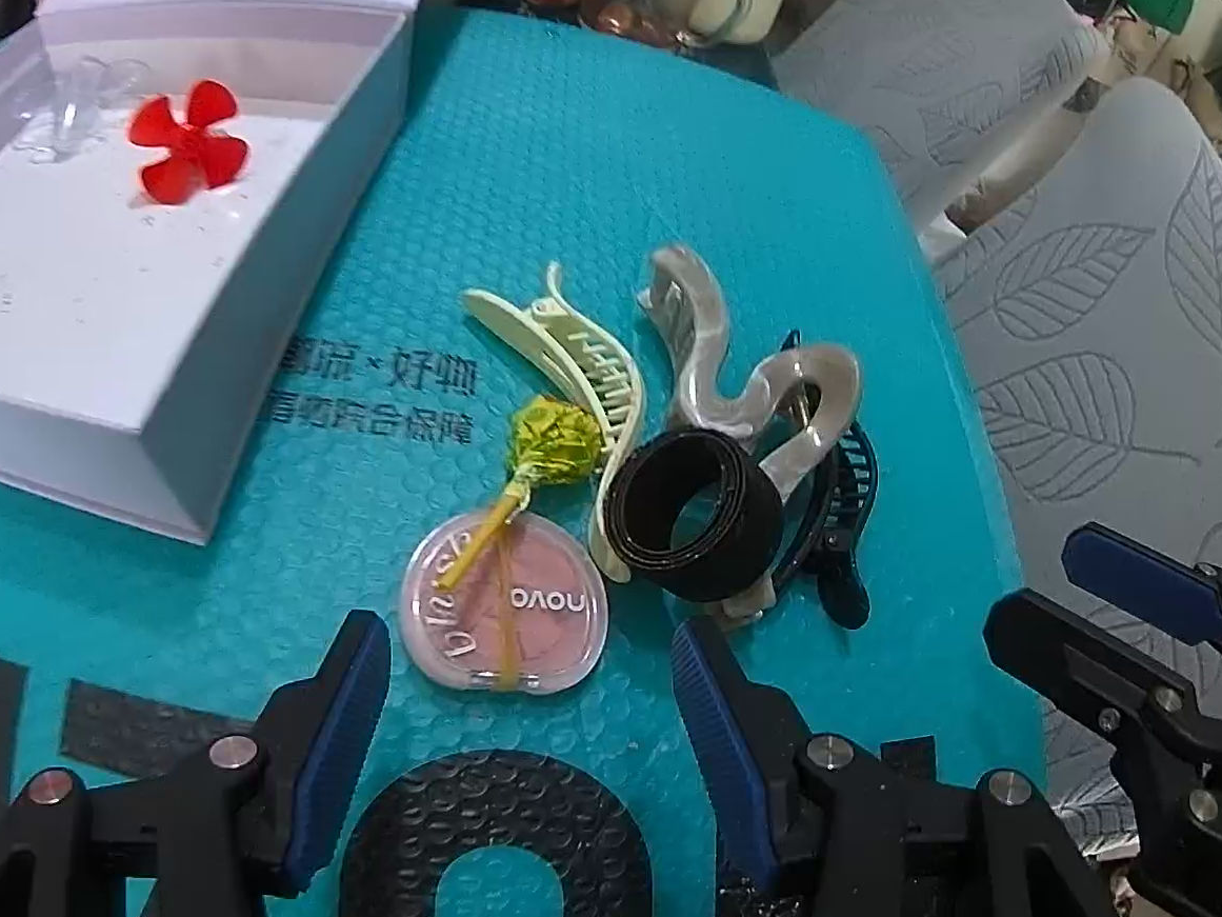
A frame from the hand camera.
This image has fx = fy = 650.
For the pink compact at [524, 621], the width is 0.05 meters.
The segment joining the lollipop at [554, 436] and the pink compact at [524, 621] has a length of 0.05 meters.
